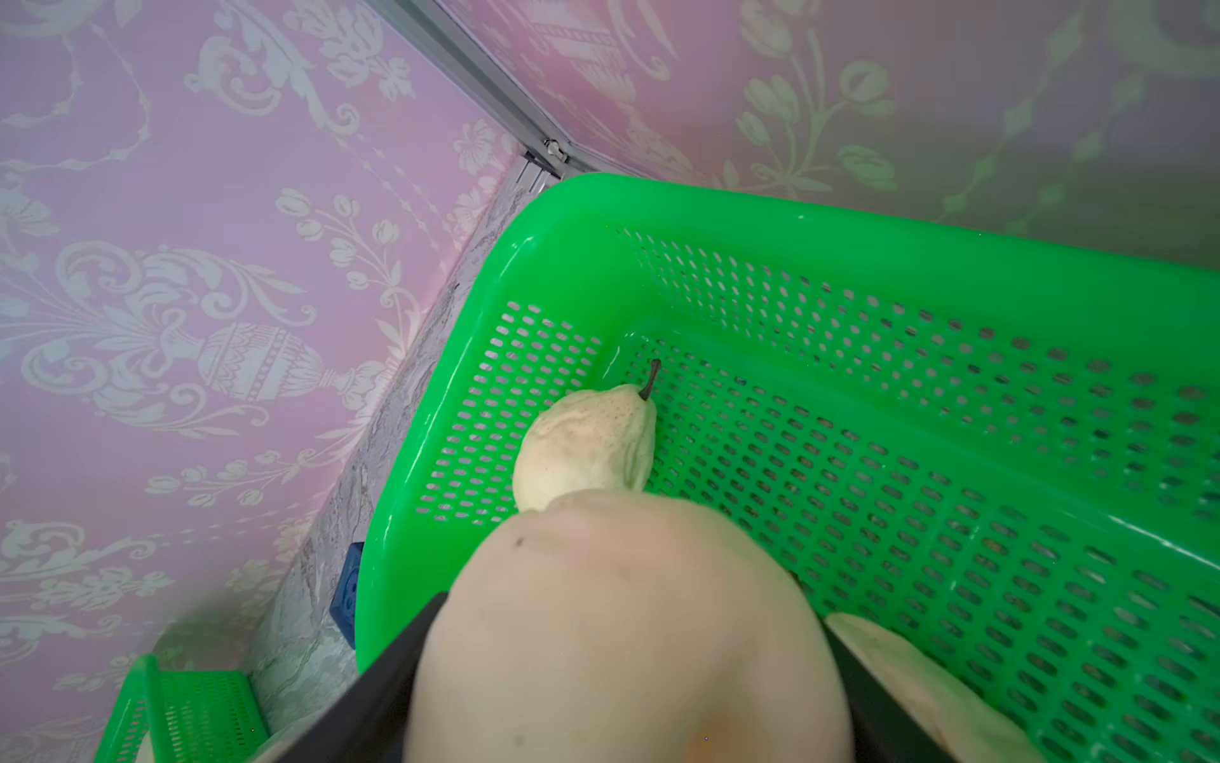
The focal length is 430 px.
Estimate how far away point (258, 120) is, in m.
0.331
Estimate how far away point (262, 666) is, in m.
0.504
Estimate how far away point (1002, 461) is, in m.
0.158
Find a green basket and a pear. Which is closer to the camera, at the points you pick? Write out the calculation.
Green basket: pixel (197, 711), depth: about 42.9 cm
Pear: pixel (586, 446), depth: about 20.1 cm
Depths: 20.1 < 42.9
Answer: pear
